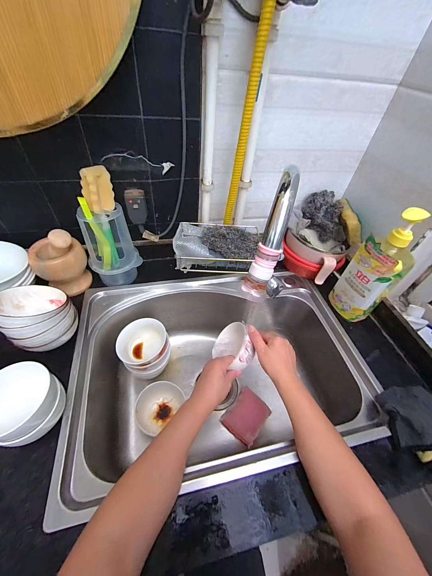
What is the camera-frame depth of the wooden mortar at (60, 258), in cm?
52.6
